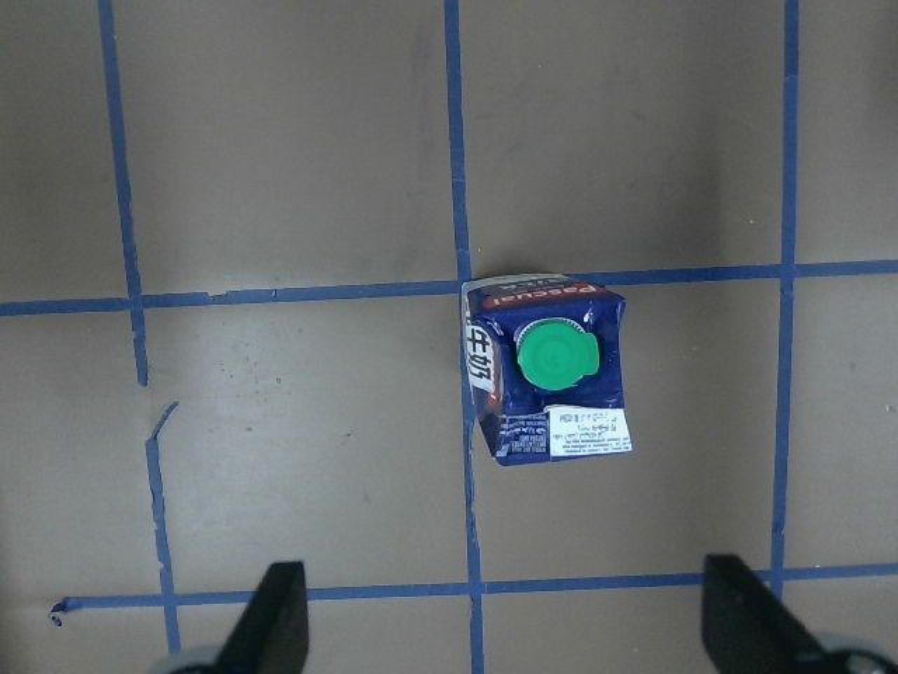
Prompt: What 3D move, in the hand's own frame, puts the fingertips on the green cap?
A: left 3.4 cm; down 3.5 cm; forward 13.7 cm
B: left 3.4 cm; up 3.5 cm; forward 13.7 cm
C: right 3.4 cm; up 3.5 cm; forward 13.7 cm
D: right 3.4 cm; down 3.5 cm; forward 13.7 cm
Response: C: right 3.4 cm; up 3.5 cm; forward 13.7 cm

